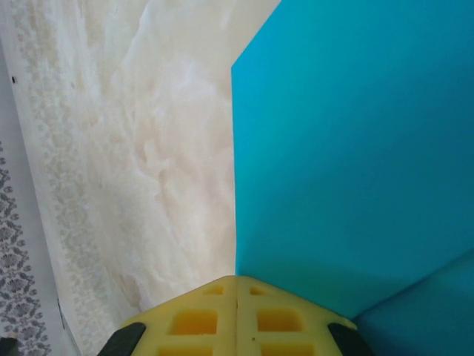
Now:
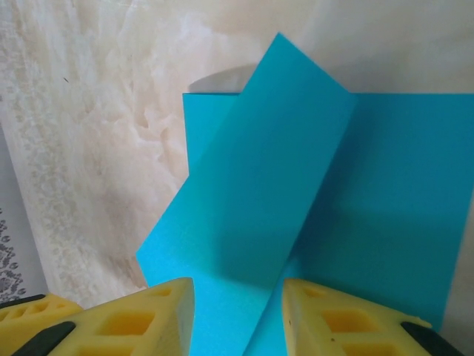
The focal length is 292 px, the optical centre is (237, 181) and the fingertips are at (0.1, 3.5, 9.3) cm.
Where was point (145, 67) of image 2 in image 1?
[147, 102]
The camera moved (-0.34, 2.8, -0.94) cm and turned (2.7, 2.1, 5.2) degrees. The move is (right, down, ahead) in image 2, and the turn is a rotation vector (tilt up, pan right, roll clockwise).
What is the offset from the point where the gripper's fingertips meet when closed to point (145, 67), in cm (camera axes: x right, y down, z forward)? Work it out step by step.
Match in image 1: (147, 102)
Lens distortion: small
With the camera's turn undone = (147, 102) rotated by (-2.7, -2.1, -5.2) degrees = (130, 125)
Parallax in y = 125 − 67 = 58 px
Pixels from centre = 125 − 181 = -56 px
Depth = (focal length × move down − pixels from centre × move ahead) / parallax = (292 × 2.8 − (-56) × (-0.94)) / 58 = (817.6 − 52.64) / 58 = 764.96 / 58 = 13.2 cm
Right of the camera = (x − centre x) × depth / focal length = (145 − 237) × 13.2 / 292 = -4.2 cm
Down from the camera = (y − centre y) × depth / focal length = (67 − 181) × 13.2 / 292 = -5.2 cm
Offset = (right, down, depth) − fingertips = (-4.2, -5.2, 13.2) − (0.1, 3.5, 9.3) = (-4.3, -8.7, 3.9) cm
Between the fingers? no
